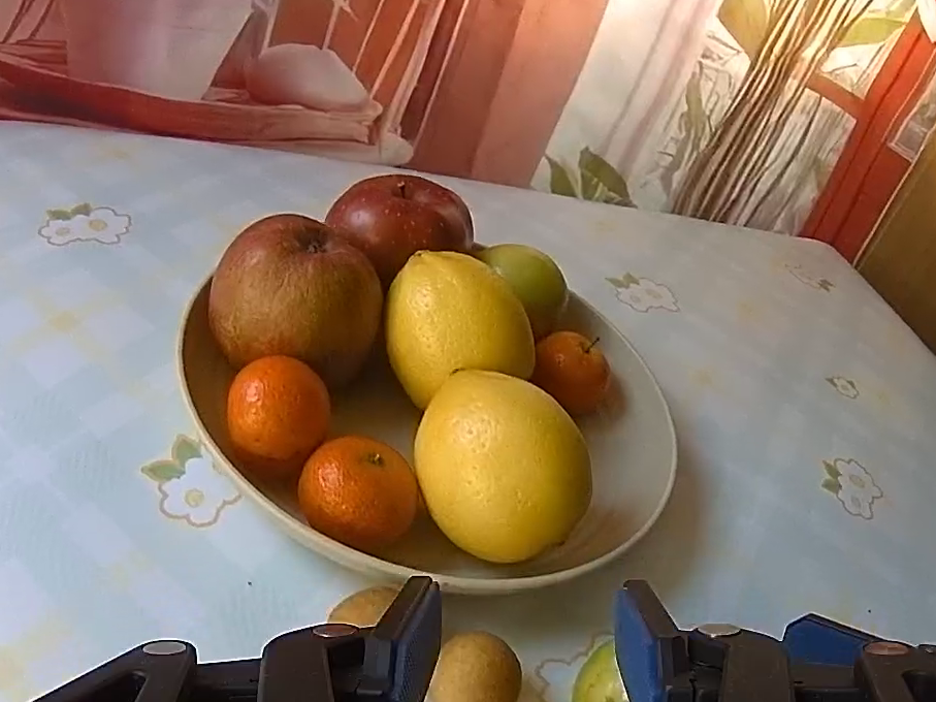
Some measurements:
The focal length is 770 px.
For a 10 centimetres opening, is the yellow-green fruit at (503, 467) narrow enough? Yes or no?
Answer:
yes
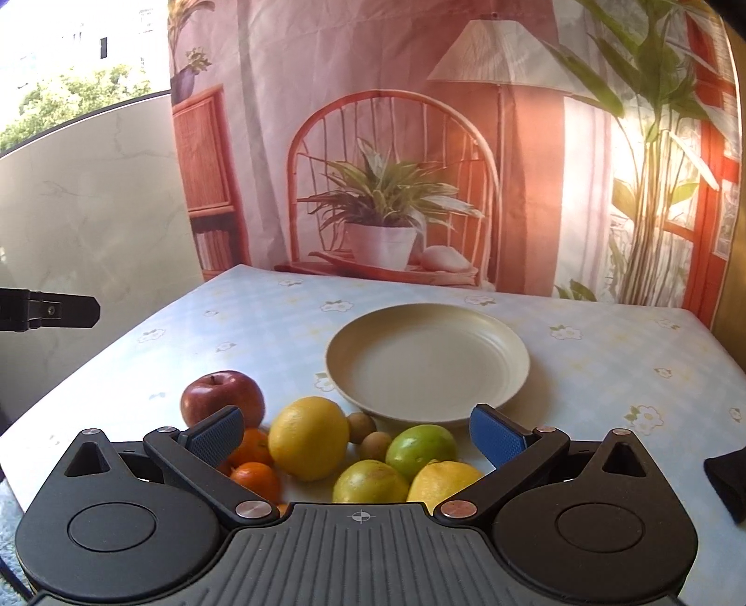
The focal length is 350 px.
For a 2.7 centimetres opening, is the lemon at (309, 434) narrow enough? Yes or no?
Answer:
no
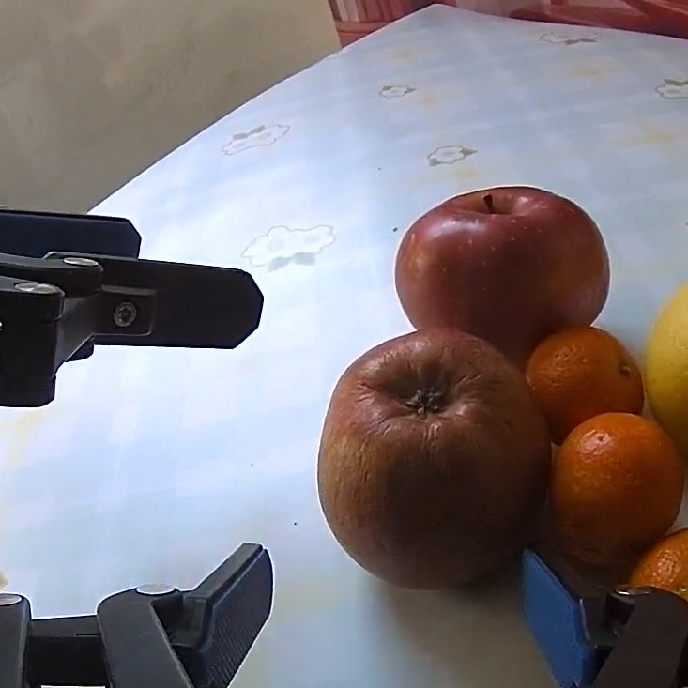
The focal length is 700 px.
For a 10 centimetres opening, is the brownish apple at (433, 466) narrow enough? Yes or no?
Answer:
yes
